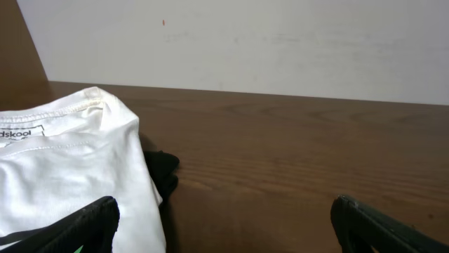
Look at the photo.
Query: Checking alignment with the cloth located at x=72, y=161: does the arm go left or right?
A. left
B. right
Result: A
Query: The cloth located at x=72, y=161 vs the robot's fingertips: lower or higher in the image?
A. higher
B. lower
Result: A
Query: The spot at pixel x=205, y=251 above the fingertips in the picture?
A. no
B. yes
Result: A
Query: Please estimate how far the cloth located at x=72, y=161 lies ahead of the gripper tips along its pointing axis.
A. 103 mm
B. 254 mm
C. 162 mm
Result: A
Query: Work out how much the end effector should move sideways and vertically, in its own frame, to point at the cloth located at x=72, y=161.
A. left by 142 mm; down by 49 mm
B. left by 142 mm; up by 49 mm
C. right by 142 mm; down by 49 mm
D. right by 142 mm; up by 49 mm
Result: A
